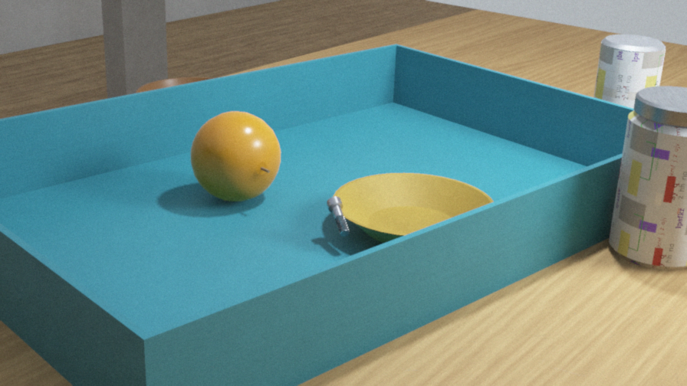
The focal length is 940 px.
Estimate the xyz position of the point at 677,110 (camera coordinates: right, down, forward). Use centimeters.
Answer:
(25.4, -6.3, 71.8)

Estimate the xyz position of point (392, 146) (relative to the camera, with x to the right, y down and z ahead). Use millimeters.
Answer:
(53, -50, 1018)

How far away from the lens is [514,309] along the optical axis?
27.55 inches

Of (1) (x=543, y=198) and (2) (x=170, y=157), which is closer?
(1) (x=543, y=198)

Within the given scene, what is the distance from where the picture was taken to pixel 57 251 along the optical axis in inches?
29.73

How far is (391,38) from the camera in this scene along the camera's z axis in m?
1.51

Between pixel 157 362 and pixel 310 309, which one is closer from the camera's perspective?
pixel 157 362

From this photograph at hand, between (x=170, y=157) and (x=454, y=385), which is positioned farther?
(x=170, y=157)

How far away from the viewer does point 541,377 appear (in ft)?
2.02

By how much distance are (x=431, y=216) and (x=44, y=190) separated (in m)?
0.36

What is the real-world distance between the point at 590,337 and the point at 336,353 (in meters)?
0.19

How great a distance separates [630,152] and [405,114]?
409 millimetres

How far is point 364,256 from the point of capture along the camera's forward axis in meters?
0.60

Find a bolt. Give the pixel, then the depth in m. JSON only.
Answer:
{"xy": [337, 211], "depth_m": 0.775}

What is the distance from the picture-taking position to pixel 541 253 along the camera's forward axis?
753 mm

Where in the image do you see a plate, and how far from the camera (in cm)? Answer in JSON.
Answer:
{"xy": [405, 202], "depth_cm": 85.9}

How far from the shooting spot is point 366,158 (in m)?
0.98

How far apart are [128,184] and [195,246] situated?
0.500ft

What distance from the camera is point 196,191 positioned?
883 millimetres
